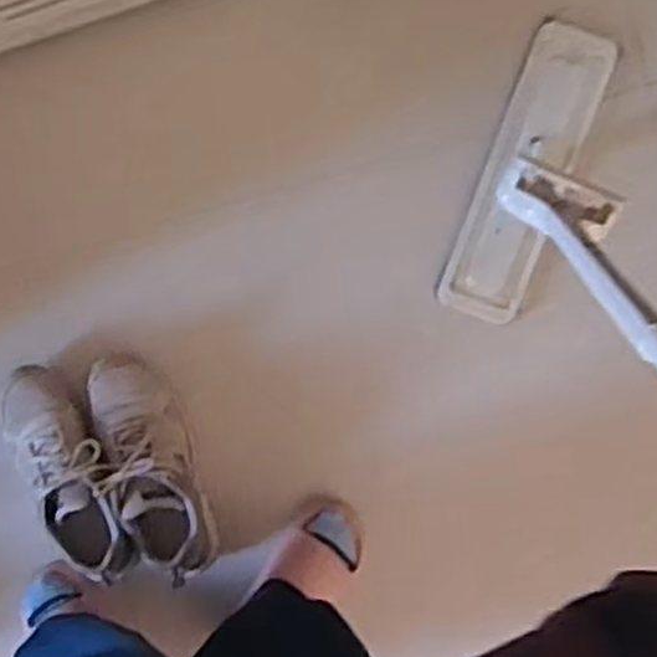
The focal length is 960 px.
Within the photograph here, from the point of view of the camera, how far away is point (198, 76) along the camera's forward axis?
125.7 cm

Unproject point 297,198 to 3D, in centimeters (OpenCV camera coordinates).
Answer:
(-4.6, -17.7, 134.4)

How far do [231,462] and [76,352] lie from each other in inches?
12.99

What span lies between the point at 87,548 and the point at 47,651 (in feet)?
0.465

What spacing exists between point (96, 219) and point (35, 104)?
0.546ft

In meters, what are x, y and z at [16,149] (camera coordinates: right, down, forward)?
(-0.399, -0.228, 1.207)

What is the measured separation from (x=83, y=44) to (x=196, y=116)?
0.565 ft

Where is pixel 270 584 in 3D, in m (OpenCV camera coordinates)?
(-0.072, 0.312, 1.146)

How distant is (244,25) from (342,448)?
599mm

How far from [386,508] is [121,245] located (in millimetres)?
543

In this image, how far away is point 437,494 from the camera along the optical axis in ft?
4.578

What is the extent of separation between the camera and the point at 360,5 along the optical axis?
1.266 metres

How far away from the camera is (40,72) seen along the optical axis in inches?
46.61

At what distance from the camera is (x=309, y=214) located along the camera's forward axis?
4.435 ft

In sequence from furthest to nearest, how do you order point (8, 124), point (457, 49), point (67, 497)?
1. point (457, 49)
2. point (8, 124)
3. point (67, 497)

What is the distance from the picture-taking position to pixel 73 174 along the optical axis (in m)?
1.246

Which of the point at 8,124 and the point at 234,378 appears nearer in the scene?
the point at 8,124

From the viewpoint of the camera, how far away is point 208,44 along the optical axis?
4.076 ft

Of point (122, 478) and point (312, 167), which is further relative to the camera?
point (312, 167)

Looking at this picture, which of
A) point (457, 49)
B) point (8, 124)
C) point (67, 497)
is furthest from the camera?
point (457, 49)

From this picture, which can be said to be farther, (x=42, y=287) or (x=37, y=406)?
(x=42, y=287)

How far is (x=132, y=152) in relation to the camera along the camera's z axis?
127.0 centimetres

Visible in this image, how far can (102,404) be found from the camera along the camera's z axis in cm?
111.2
